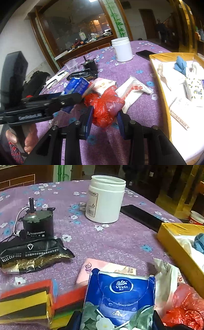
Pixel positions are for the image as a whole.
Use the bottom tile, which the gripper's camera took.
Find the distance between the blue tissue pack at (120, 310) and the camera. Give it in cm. 9.6cm
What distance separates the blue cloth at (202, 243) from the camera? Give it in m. 0.294m
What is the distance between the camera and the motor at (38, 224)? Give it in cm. 23.8cm
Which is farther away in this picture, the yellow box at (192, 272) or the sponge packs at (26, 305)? The yellow box
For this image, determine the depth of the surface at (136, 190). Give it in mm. 3046mm
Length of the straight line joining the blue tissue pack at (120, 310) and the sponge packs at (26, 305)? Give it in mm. 106mm
